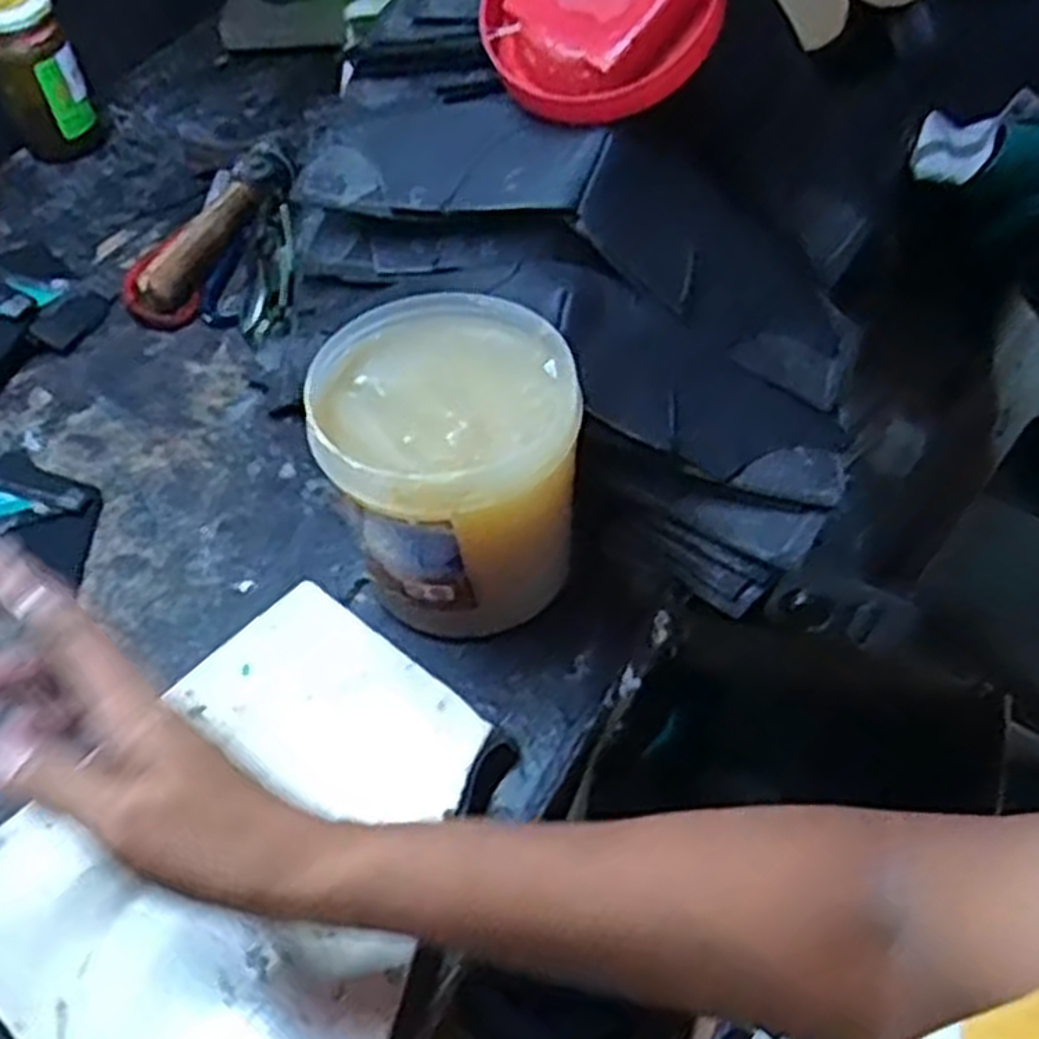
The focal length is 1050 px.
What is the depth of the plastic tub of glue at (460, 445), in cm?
51.7
